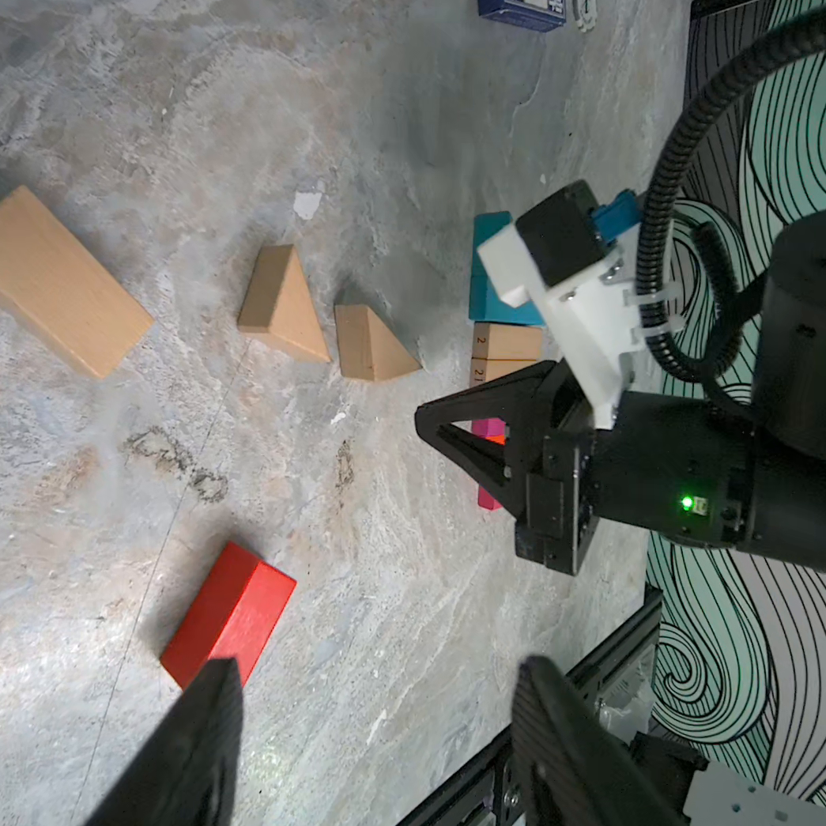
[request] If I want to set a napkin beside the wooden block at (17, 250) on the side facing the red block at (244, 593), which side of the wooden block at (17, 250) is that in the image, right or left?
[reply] right
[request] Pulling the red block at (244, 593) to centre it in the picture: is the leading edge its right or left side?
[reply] right
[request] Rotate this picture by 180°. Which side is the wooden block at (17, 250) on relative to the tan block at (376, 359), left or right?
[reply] right
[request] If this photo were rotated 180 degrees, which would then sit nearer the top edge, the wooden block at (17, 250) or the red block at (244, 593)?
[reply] the red block
